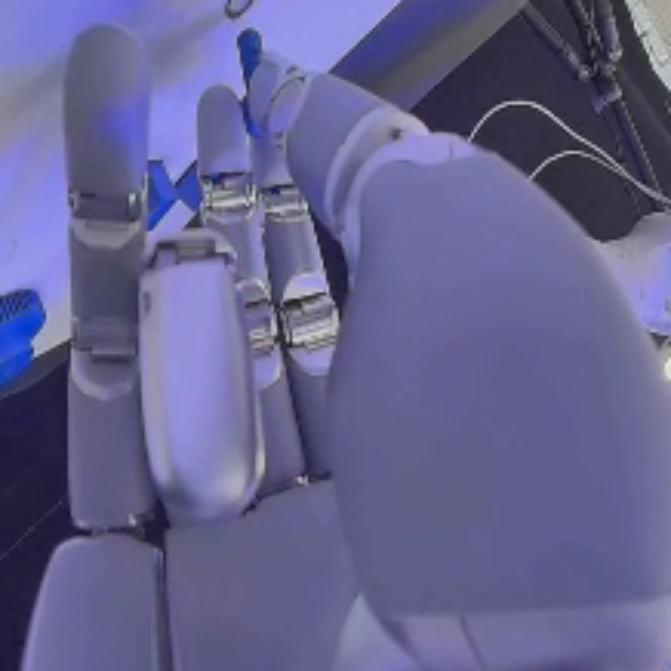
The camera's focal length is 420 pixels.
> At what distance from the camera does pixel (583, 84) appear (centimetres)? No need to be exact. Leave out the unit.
57
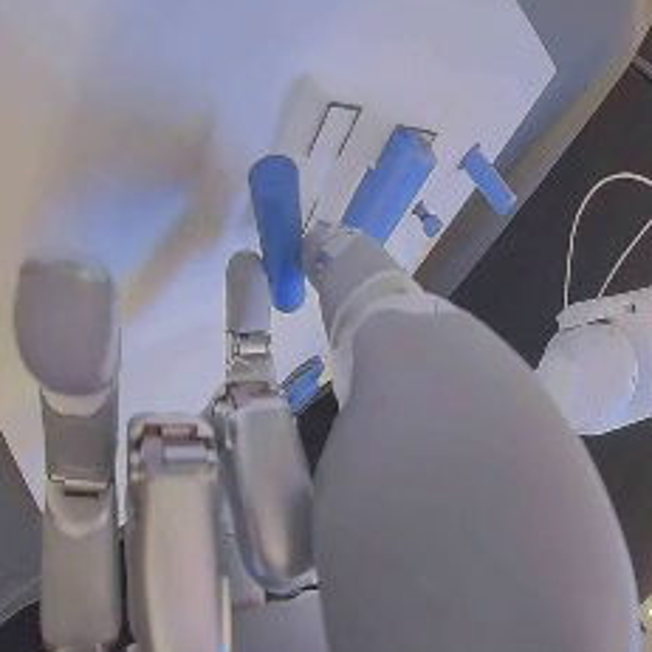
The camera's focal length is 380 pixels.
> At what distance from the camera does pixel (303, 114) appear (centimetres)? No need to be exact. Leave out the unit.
13
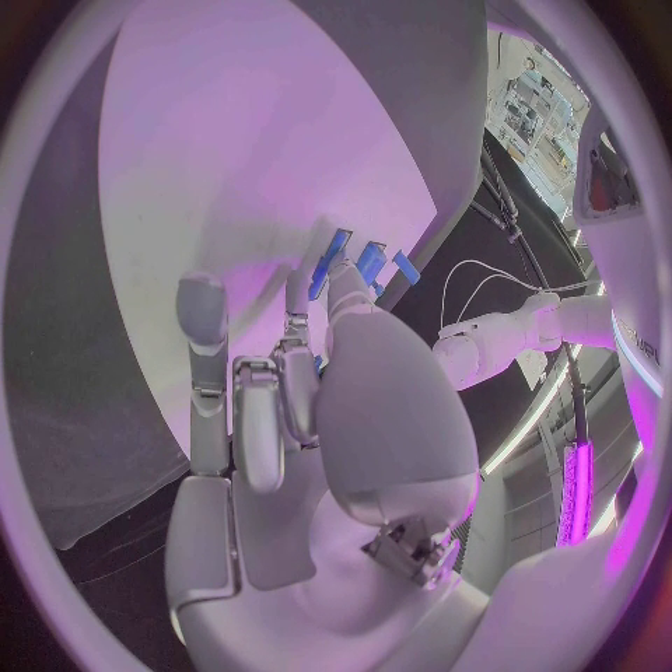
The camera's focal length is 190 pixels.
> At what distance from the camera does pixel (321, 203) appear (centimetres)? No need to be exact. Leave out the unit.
10
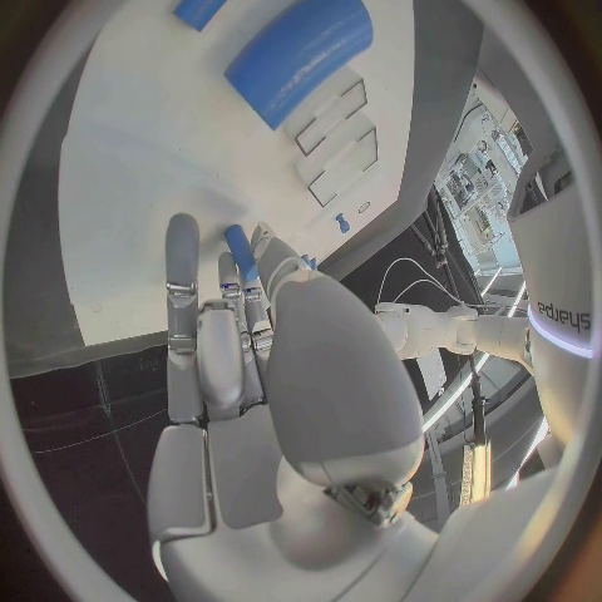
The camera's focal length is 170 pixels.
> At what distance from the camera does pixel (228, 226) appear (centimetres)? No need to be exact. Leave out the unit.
14
